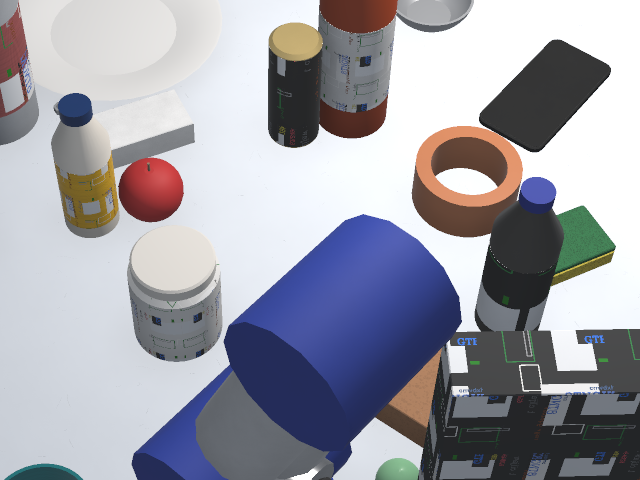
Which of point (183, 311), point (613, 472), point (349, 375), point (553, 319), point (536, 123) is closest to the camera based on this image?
point (349, 375)

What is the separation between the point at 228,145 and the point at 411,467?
1.408 ft

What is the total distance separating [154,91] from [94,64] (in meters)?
0.088

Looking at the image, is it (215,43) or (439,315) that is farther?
(215,43)

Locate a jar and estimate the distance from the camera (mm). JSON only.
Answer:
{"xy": [175, 293], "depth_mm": 1164}

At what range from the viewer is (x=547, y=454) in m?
0.989

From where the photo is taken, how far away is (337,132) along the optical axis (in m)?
1.422

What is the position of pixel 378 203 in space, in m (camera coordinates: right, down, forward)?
(0.059, -0.037, 1.373)

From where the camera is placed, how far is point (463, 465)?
997 millimetres

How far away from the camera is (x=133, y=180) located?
51.55 inches

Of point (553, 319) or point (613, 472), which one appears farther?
point (553, 319)

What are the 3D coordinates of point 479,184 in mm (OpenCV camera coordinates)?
(163, -57, 1392)

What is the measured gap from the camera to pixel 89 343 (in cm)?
125.8

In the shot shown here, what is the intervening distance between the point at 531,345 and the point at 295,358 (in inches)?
8.98

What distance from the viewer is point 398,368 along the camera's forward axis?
81.3 centimetres

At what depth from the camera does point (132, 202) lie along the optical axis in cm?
131.1

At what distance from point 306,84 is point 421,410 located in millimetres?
354

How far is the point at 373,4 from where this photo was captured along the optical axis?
4.202 ft
